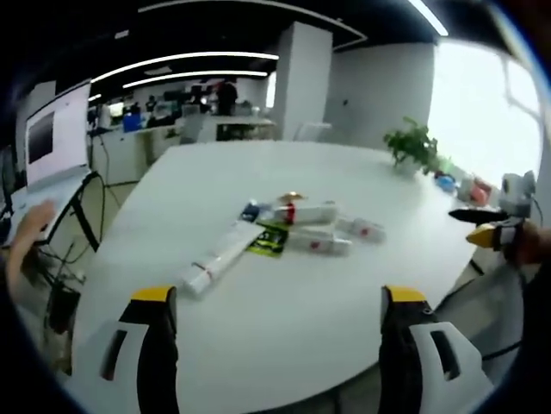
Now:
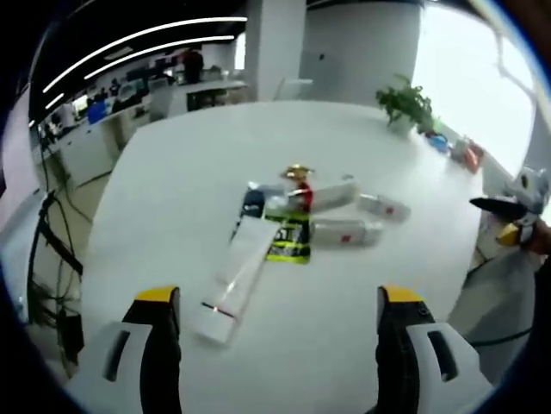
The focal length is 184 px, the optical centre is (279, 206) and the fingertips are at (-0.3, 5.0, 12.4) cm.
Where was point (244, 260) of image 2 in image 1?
[230, 245]
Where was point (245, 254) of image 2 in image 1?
[232, 241]
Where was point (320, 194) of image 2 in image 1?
[302, 212]
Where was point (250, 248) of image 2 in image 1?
[236, 239]
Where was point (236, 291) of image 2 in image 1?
[218, 261]
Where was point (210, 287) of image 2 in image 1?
[200, 256]
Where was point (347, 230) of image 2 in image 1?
[316, 239]
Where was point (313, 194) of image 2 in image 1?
[296, 211]
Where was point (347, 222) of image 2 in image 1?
[318, 233]
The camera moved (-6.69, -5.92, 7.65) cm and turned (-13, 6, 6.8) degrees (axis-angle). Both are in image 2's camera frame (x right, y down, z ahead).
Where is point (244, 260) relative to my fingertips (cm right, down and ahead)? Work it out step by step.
Same point in image 1: (230, 245)
Lens distortion: small
Corrected for the turn = (230, 245) rotated by (13, -6, -6.8) degrees = (213, 210)
Disparity in y = 210 - 260 = -50 px
Pixels from centre = 210 - 206 = 4 px
Depth = (focal length · move down - pixels from centre · move ahead) / disparity = (184 · (-5.92) - 4 · 7.65) / (-50) = (-1089.28 - 30.6) / (-50) = -1119.88 / (-50) = 22.4 cm
Right of the camera ≈ -4.6 cm
Down from the camera ≈ 6.9 cm
Offset = (right, down, depth) - fingertips = (-4.6, 6.9, 22.4) - (-0.3, 5.0, 12.4) = (-4.3, 1.9, 10.0) cm
Is that point where the fingertips would close? no
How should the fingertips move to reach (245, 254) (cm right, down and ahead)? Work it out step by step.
Same point in image 1: (232, 241)
Lens distortion: small
Corrected for the turn = (232, 241) rotated by (13, -6, -6.8) degrees = (214, 206)
Disparity in y = 206 - 254 = -48 px
Pixels from centre = 206 - 206 = 0 px
Depth = (focal length · move down - pixels from centre · move ahead) / disparity = (184 · (-5.92) - 0 · 7.65) / (-48) = (-1089.28 - 0) / (-48) = -1089.28 / (-48) = 22.7 cm
Right of the camera ≈ -4.4 cm
Down from the camera ≈ 6.1 cm
Offset = (right, down, depth) - fingertips = (-4.4, 6.1, 22.7) - (-0.3, 5.0, 12.4) = (-4.1, 1.1, 10.3) cm
Is that point where the fingertips would close? no
